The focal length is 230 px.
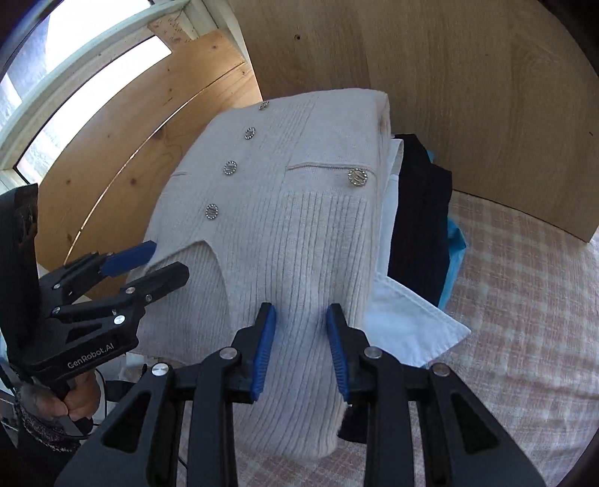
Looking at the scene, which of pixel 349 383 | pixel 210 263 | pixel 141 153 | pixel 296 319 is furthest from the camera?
pixel 141 153

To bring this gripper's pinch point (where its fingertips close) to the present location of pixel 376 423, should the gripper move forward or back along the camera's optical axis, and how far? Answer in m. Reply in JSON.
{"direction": "back", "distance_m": 0.083}

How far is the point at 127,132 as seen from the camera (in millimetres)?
204

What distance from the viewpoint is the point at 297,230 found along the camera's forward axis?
0.13 meters

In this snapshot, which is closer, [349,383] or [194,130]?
[349,383]

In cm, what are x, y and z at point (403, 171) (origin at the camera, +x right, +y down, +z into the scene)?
(8.6, -6.4, 16.7)

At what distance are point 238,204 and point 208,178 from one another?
2.06 inches

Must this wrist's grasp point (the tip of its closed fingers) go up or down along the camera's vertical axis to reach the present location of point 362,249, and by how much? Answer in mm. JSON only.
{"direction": "up", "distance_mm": 37}

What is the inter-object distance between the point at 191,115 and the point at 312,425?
381 millimetres

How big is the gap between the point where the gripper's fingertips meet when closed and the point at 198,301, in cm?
8.5

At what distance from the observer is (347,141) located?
134 millimetres

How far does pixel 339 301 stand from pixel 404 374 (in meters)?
0.05

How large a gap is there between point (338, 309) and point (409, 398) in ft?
0.19

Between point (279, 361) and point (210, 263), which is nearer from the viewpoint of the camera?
point (279, 361)

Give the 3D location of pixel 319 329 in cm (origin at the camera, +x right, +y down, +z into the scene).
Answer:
(1.1, 4.1, 11.4)

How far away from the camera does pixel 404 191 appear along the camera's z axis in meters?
0.16

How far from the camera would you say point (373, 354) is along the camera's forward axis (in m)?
0.07

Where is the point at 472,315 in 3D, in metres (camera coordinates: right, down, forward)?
(0.177, 0.067, 0.178)

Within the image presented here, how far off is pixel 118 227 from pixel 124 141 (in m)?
0.11

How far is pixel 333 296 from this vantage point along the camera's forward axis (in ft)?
0.38

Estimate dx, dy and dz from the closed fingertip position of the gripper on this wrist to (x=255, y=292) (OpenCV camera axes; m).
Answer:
(-0.026, -0.011, 0.002)

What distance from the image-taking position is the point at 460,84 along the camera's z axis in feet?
0.46

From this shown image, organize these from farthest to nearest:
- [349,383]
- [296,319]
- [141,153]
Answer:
[141,153], [296,319], [349,383]

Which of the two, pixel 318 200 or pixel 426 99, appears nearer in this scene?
pixel 318 200

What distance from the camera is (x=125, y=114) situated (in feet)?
0.64

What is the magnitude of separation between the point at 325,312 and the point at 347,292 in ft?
0.05

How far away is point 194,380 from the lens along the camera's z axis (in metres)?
0.07
